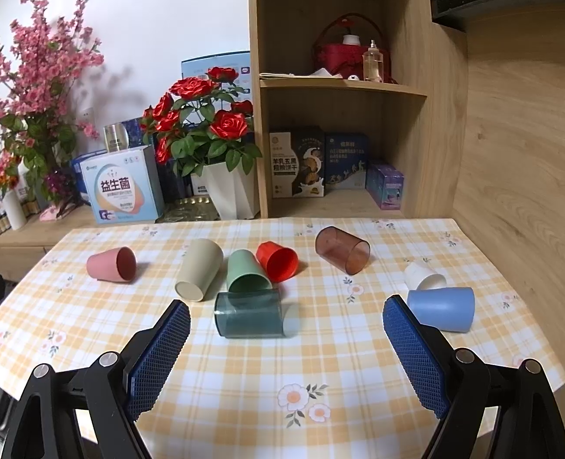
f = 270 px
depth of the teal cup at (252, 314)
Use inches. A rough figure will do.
14 inches
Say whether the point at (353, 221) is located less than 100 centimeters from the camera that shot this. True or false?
True
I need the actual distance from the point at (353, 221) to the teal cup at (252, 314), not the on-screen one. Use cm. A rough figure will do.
43 centimeters
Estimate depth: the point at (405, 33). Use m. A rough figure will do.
0.56 meters
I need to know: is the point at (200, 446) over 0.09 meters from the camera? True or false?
True
